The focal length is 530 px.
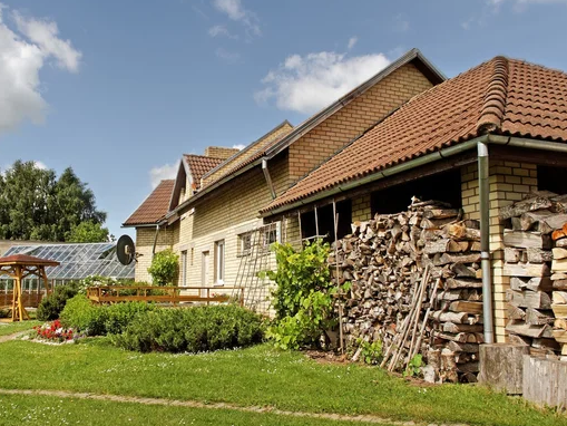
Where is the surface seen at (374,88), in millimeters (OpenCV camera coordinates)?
(2424, -3295, 14021)

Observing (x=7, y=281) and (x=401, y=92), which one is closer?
(x=401, y=92)

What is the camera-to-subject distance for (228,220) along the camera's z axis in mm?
16522

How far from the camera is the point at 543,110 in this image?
25.2 feet

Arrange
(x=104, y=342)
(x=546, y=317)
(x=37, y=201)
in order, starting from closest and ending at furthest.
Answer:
(x=546, y=317) < (x=104, y=342) < (x=37, y=201)

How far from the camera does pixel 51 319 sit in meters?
20.9

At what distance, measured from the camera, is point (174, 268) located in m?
23.3

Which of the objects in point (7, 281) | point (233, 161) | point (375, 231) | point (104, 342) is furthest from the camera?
point (7, 281)

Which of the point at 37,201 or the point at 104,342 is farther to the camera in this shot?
the point at 37,201

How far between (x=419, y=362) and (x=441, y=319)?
28.0 inches

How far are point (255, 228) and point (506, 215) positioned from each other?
8.60 meters

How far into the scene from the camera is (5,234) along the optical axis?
5131 centimetres

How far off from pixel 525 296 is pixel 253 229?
9.03 m

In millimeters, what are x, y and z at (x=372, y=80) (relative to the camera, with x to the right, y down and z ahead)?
(2334, -3455, 13833)

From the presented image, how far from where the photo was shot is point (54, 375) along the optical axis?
28.5 ft

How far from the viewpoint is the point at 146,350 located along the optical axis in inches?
444

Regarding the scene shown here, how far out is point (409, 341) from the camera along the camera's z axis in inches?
293

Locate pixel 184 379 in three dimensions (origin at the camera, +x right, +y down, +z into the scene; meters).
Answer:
(-1.42, 2.38, 7.59)

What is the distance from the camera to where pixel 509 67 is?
34.6 feet

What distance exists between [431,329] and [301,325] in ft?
10.4

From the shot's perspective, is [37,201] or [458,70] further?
[37,201]

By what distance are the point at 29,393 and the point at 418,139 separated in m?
6.94

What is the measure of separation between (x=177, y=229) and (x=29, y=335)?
32.2ft
